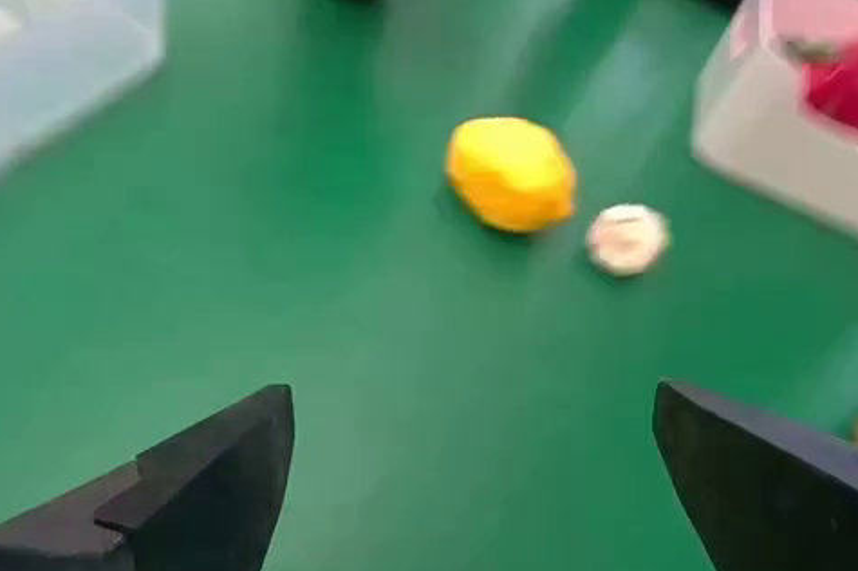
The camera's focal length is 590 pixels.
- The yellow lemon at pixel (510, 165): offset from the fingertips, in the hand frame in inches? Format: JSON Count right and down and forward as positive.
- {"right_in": 1.3, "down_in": -1.1, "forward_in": 7.6}
